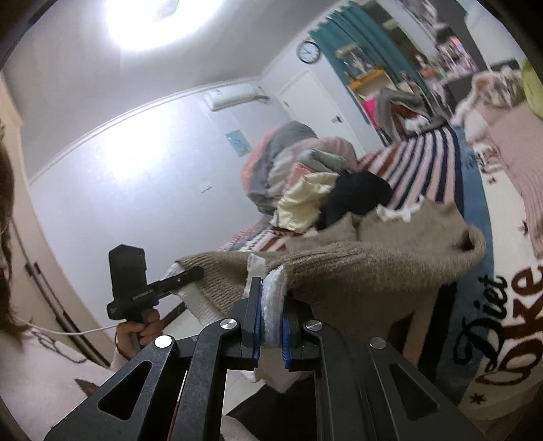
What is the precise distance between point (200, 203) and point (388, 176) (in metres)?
2.128

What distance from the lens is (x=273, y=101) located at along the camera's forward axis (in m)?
3.369

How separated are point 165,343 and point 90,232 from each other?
2.466 metres

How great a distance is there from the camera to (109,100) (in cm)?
158.6

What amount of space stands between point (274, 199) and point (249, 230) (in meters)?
0.374

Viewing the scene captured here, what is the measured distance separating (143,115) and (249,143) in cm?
163.2

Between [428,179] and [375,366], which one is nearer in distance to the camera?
[375,366]

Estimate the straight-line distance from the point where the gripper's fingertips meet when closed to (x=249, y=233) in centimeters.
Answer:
113.1

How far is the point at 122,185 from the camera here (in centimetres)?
193.7

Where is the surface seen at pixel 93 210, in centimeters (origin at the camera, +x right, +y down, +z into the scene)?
(-191.3, -22.9, 171.6)

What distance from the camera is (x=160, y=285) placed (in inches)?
10.35

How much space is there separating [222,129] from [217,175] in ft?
2.495

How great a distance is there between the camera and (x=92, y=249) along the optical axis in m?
1.670

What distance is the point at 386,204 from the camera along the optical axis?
0.593m

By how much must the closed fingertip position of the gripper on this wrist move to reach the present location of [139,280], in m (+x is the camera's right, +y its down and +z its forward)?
(-0.222, 0.049, 0.180)

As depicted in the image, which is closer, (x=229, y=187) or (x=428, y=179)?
(x=428, y=179)

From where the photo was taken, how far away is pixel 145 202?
2.076 m

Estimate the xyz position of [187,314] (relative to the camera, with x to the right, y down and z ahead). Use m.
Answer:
(-0.852, 0.899, 2.025)

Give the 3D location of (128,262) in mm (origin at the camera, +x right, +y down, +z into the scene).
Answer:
(-233, 53, 295)

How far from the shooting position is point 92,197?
1721 millimetres

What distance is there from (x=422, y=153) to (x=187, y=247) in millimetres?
2330

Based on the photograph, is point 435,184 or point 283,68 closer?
point 435,184

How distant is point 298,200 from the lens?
0.765m

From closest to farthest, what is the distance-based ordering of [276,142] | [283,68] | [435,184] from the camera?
[435,184] → [276,142] → [283,68]

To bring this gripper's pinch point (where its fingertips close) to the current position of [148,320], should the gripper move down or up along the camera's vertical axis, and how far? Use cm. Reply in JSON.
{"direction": "down", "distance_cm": 10.6}

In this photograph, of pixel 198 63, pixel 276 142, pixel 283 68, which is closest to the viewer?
pixel 276 142

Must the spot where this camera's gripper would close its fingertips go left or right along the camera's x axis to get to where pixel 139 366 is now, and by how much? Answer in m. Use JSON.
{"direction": "left", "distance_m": 0.049}
